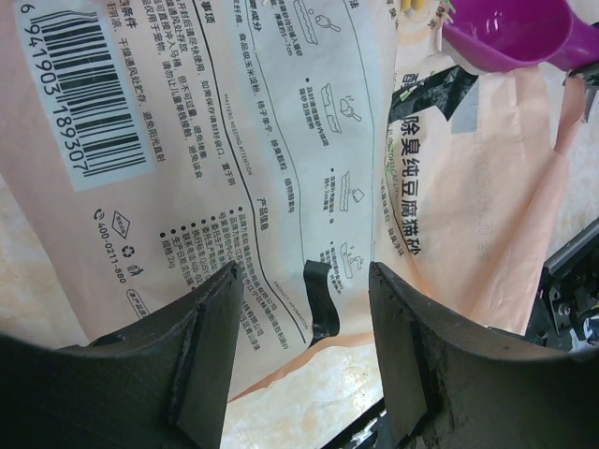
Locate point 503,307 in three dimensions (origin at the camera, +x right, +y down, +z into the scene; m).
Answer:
(0.118, 0.049, 0.214)

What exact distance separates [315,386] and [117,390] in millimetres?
244

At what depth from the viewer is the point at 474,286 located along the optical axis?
0.743 ft

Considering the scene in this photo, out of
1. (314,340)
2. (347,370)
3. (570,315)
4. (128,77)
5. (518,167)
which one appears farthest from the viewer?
(570,315)

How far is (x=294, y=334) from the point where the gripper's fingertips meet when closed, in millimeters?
50

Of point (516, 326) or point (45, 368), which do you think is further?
point (516, 326)

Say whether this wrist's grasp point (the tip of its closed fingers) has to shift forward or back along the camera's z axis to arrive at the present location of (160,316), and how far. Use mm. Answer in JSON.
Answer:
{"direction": "back", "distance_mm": 58}

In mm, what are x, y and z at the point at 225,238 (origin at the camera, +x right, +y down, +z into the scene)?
(-36, 6, 164)

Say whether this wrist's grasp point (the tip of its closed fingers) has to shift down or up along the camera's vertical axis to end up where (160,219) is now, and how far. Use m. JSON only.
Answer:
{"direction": "up", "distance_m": 0.021}

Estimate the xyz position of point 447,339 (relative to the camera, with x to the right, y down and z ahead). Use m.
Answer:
(0.029, 0.023, 0.074)

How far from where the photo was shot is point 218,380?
0.109 m

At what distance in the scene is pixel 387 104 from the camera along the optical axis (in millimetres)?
191

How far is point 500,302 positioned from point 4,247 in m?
0.271

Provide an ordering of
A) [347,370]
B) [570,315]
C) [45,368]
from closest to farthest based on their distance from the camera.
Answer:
[45,368]
[347,370]
[570,315]

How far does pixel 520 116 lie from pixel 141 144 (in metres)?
0.216

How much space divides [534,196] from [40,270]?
0.278 metres

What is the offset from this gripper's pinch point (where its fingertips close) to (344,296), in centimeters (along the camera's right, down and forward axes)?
(2.3, 2.3, 6.5)

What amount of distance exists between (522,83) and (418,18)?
8.2 cm

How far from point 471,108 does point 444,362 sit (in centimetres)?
20.8

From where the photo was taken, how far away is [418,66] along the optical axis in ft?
0.718

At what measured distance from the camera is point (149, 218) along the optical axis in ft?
0.489

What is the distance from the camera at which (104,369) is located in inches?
1.94

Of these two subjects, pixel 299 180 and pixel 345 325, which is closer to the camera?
pixel 299 180

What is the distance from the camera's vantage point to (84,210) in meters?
0.144

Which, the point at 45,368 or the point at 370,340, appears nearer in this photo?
the point at 45,368

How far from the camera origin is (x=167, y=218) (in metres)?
0.151

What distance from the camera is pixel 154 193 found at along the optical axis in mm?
148
